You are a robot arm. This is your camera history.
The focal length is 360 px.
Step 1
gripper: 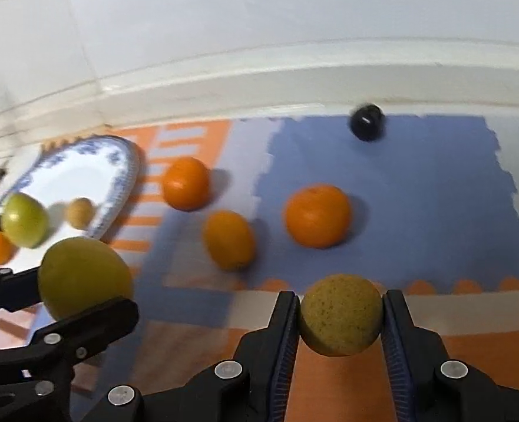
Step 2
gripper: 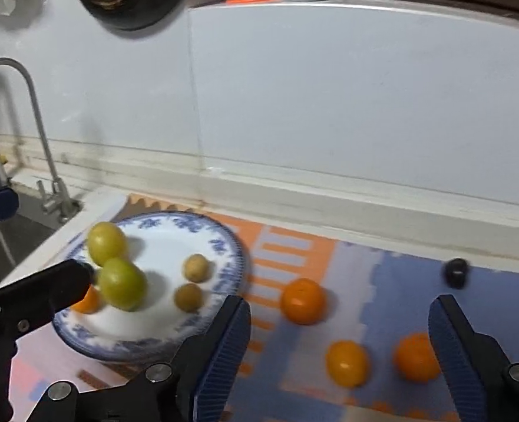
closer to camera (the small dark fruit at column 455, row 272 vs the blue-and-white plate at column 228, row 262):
the small dark fruit
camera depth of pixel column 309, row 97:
0.357 m
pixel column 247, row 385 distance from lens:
0.256 m
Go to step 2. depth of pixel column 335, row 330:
0.292 m
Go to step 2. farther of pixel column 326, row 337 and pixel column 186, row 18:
pixel column 186, row 18
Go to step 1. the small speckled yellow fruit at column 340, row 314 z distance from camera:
0.101 m
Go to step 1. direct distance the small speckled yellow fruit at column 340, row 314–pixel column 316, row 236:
0.106 m
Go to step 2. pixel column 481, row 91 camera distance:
0.276 m
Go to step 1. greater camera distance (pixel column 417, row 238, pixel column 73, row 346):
pixel column 417, row 238
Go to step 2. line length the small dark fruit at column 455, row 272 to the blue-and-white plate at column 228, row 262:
0.221 m
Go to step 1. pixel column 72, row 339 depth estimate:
0.125 m
